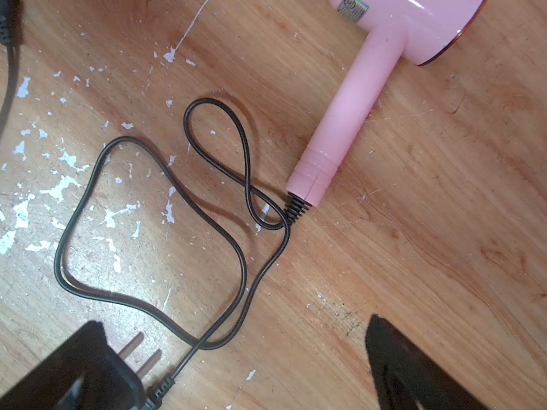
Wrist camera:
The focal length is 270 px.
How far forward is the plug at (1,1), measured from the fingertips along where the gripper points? Approximately 8.9 inches.
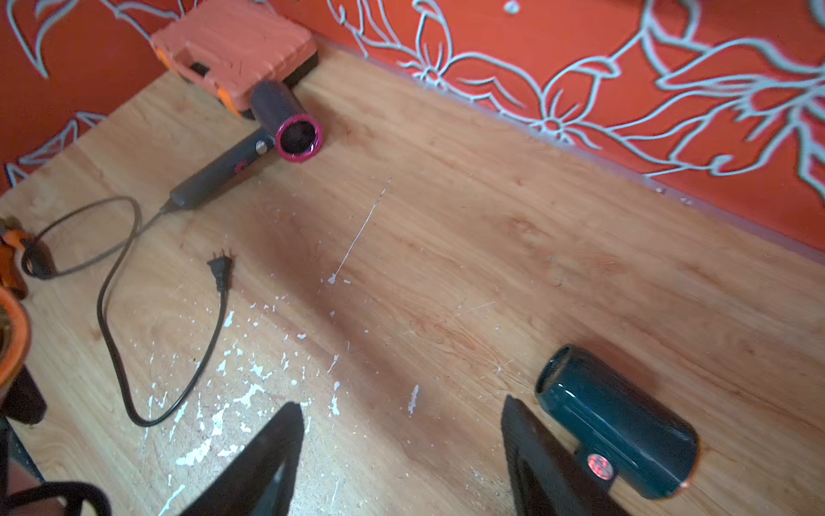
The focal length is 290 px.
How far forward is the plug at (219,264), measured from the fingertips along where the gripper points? Approximately 11.1 inches.
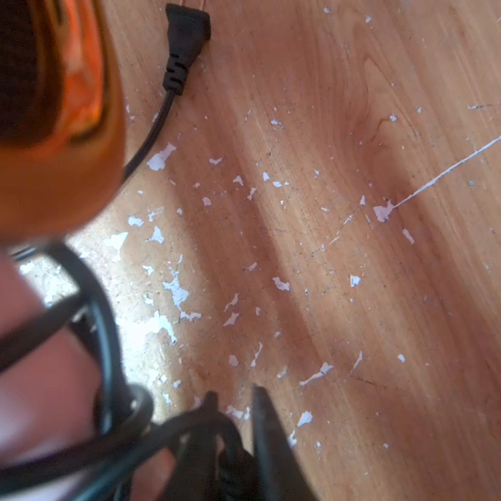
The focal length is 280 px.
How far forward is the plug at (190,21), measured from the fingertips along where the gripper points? Approximately 5.5 inches.
